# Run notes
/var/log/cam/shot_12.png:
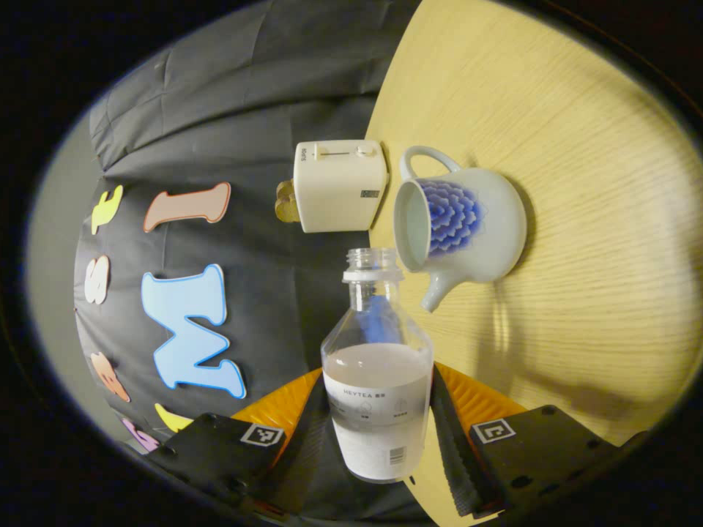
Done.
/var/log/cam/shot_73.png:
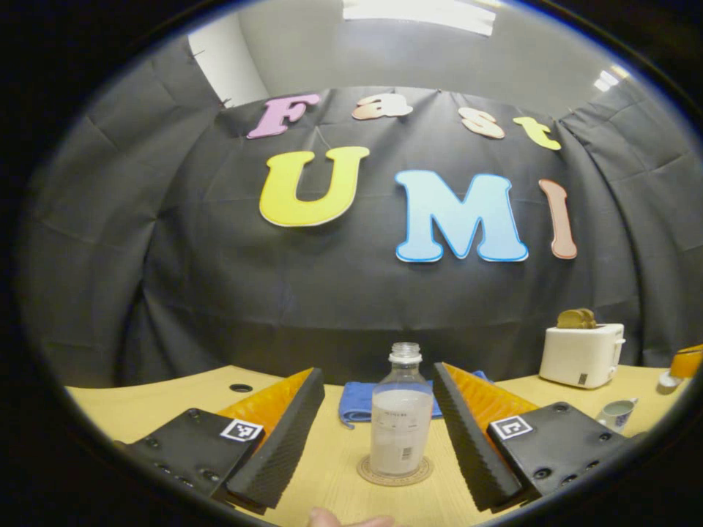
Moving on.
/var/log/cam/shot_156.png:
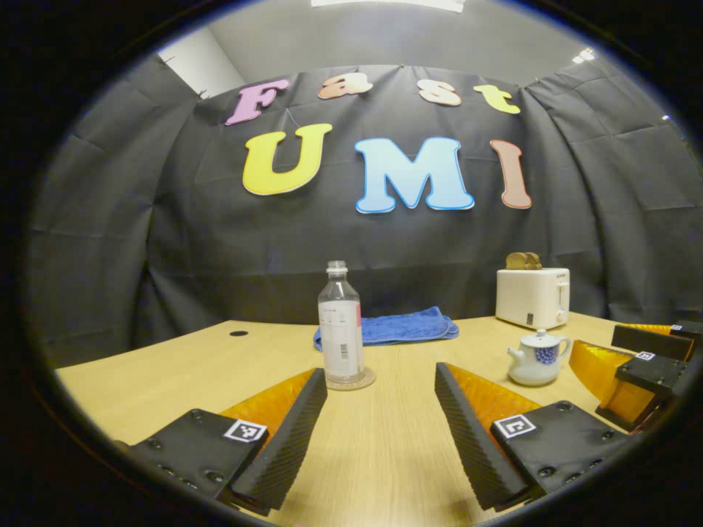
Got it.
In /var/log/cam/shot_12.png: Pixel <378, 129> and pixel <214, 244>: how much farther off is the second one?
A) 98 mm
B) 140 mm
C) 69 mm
B) 140 mm

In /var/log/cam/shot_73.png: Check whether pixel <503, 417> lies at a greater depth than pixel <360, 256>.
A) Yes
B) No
B) No

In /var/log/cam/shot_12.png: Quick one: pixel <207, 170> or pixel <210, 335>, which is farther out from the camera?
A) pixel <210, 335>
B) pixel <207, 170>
B) pixel <207, 170>

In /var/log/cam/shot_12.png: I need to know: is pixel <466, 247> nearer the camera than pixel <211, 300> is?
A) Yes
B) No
A) Yes

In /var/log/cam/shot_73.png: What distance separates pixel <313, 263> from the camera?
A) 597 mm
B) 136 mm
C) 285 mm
A) 597 mm

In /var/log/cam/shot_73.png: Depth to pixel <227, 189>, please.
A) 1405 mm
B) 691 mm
B) 691 mm

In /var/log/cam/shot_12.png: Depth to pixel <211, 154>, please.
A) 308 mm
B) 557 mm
B) 557 mm

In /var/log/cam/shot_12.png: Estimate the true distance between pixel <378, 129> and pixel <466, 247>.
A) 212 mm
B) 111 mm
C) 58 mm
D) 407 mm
D) 407 mm

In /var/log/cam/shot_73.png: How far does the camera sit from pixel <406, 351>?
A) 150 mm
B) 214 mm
B) 214 mm

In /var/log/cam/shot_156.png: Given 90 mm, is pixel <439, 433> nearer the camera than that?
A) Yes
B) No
B) No

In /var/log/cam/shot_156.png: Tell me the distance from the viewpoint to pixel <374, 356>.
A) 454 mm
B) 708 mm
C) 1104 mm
A) 454 mm

